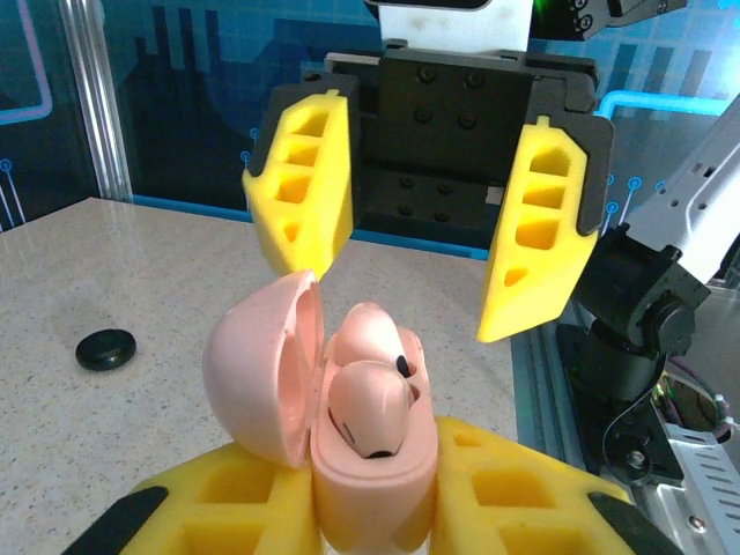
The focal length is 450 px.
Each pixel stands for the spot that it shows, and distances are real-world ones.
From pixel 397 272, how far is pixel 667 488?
1.228 ft

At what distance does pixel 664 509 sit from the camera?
31.8cm

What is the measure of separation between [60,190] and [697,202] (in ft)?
2.762

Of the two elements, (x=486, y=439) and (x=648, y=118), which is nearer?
(x=486, y=439)

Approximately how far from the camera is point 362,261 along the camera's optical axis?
0.634 meters

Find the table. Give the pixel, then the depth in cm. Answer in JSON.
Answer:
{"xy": [93, 266], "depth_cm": 56.7}

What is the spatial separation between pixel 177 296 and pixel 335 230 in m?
0.426

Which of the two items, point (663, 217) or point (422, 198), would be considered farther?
point (663, 217)

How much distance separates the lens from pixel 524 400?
1.357 feet

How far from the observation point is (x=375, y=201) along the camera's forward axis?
0.195 meters

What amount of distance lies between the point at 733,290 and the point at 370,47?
2.041 ft

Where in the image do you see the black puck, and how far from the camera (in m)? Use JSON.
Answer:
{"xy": [105, 348], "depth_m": 0.402}

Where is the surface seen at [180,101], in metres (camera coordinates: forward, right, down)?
(0.727, -0.307, -0.286)

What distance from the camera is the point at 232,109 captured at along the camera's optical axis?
71.3 centimetres

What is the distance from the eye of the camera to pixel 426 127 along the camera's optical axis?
0.166m

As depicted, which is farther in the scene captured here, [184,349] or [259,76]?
[259,76]

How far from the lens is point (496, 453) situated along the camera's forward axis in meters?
0.071

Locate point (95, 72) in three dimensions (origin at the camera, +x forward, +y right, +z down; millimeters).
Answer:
(715, -441, -328)

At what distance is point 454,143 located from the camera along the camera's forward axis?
0.550ft
